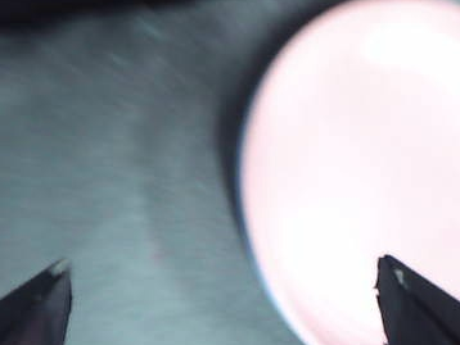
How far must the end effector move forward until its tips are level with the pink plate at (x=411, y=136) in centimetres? Close to 19.9 cm.
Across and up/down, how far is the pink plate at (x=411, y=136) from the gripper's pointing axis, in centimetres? Go 10.2 cm to the right and 4.3 cm down.
